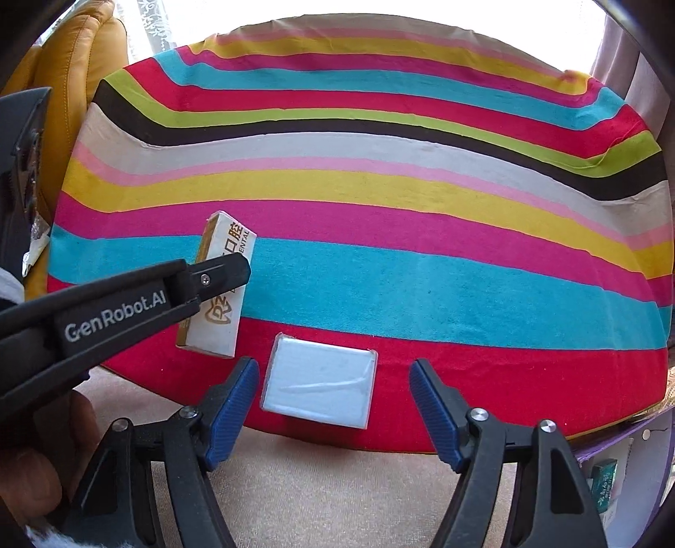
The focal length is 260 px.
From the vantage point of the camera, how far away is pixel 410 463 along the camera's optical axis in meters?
0.113

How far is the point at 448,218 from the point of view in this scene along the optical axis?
191 millimetres

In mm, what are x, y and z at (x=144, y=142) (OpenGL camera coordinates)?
(-282, 224, -265)

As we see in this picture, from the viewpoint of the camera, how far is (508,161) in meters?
0.239

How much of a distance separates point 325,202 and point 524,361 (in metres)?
0.191

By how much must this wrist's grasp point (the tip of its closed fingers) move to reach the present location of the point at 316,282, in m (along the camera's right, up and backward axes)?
(-0.012, 0.042, -0.040)

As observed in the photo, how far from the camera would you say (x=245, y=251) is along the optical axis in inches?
6.09

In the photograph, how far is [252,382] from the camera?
0.334ft

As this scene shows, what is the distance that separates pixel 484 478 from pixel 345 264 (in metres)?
0.149

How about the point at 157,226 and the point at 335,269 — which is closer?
the point at 335,269

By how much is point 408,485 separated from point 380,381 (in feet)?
0.206

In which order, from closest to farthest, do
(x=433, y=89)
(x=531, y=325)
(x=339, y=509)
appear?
(x=339, y=509), (x=531, y=325), (x=433, y=89)

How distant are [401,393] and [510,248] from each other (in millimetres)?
148

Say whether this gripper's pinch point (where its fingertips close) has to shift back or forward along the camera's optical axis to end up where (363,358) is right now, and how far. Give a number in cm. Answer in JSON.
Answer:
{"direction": "back", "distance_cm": 2.4}

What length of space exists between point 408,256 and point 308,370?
0.364ft

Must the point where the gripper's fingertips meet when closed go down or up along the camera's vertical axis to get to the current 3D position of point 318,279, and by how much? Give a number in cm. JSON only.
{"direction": "up", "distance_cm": 4.5}

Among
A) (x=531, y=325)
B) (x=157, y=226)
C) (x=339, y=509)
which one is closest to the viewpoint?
(x=339, y=509)

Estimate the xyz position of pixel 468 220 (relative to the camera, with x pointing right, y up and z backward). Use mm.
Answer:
(112, 59, -189)

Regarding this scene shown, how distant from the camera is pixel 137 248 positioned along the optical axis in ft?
0.652

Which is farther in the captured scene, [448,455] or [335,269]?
[335,269]

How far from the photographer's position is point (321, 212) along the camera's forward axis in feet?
0.651

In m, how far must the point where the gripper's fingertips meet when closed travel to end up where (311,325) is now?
0.033

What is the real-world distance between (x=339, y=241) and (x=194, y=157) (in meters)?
0.238

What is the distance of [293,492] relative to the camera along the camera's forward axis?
0.108 metres

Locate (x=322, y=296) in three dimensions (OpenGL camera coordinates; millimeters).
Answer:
(-6, -3, -164)

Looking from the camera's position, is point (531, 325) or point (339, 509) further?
point (531, 325)

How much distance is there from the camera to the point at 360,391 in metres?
0.099
